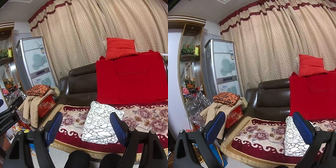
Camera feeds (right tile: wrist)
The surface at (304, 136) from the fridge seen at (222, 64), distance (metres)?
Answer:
I'd say 1.315 m.
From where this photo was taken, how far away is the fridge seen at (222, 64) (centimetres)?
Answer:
Somewhere near 120.1 cm.
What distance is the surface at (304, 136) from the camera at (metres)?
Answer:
Maybe 0.060 m.
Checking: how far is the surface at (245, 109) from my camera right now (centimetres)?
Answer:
Estimated at 104.7 cm.
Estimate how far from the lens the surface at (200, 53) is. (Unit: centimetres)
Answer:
It's about 112.3 cm away.
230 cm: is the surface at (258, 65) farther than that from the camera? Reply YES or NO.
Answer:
NO
